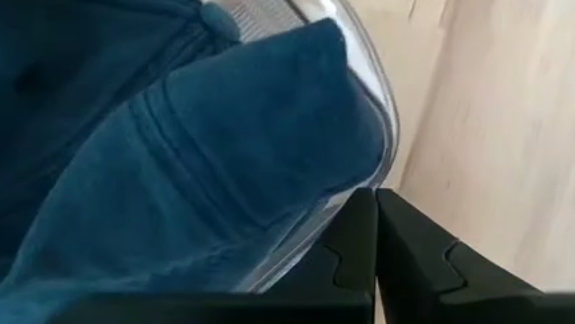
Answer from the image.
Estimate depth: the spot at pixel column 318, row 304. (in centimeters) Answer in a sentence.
The z-distance from the camera to the spot at pixel column 318, row 304 is 3.7 cm.
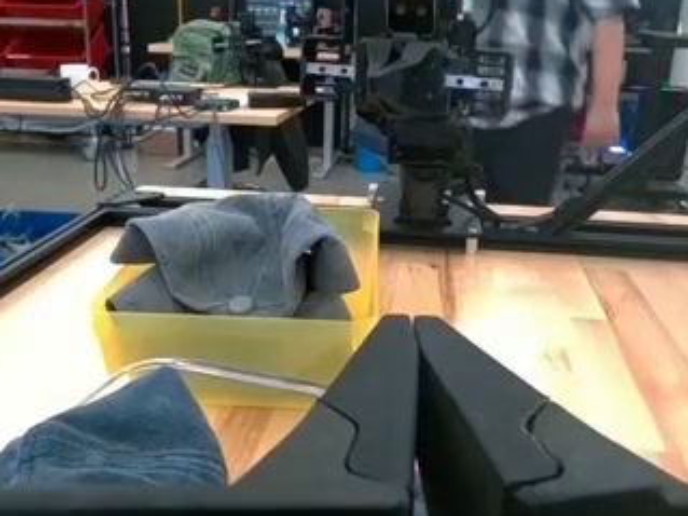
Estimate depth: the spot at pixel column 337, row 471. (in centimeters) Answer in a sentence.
The z-distance from the camera to the spot at pixel column 337, row 471 is 6.2 cm.
